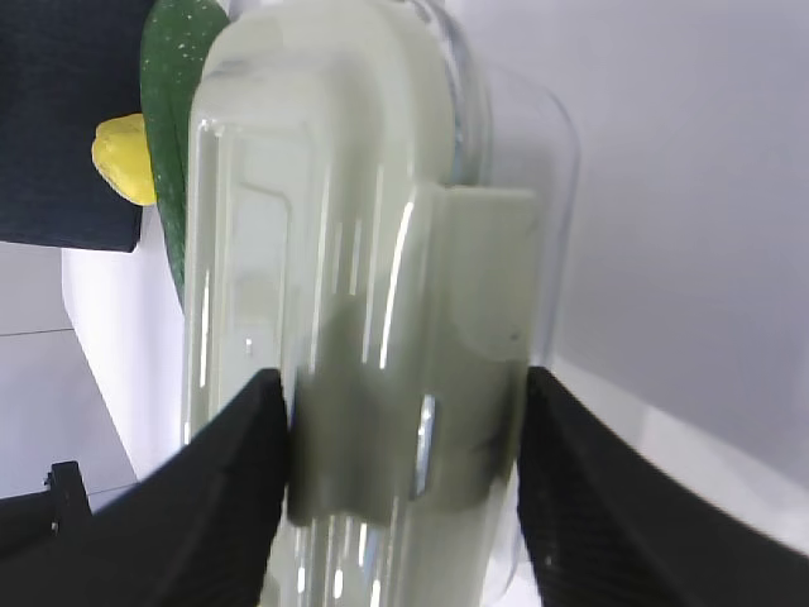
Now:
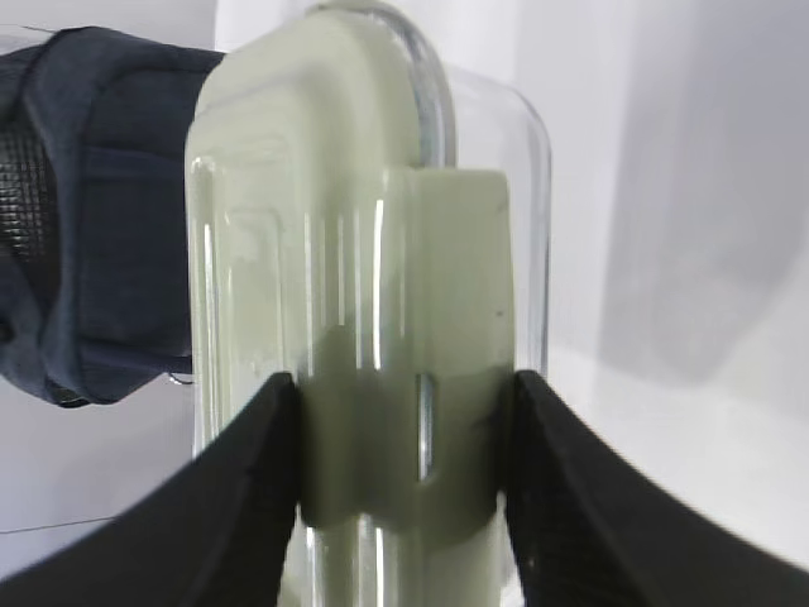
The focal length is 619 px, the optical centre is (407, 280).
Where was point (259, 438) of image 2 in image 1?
on the gripper
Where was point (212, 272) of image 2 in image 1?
moved
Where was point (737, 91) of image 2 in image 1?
out of view
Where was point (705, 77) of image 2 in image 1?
out of view
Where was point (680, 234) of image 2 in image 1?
out of view
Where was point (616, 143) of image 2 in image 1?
out of view
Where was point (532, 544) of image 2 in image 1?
on the gripper
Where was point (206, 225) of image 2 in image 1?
moved
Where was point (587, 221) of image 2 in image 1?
out of view
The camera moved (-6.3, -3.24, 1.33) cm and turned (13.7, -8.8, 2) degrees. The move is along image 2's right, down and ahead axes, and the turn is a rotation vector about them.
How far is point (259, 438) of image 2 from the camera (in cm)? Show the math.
In image 1: it moves with the camera, so can't triangulate
Depth ≈ 9.2 cm
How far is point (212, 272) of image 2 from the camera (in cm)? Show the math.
In image 1: it moved, so can't triangulate
Depth ≈ 15.5 cm
